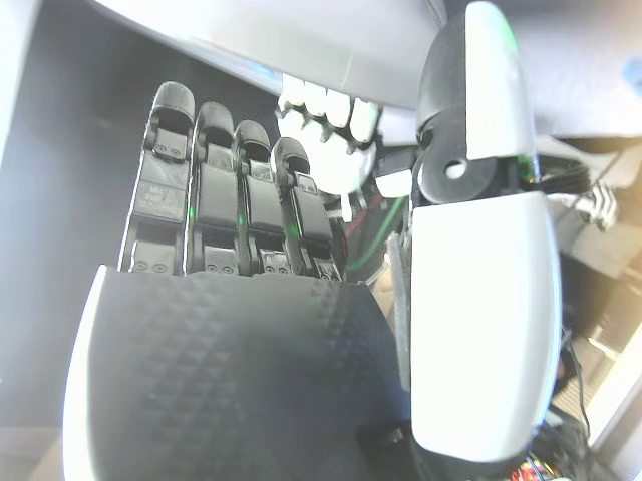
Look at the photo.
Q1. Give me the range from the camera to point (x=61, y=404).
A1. Somewhere near 84.5 cm.

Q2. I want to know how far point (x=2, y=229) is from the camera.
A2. I'd say 61.5 cm.

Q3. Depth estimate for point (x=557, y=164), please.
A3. Depth: 85.1 cm.

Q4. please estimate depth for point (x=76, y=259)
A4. Somewhere near 72.3 cm.

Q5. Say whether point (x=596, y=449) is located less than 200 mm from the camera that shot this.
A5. no

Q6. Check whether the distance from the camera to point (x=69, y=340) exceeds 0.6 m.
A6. yes

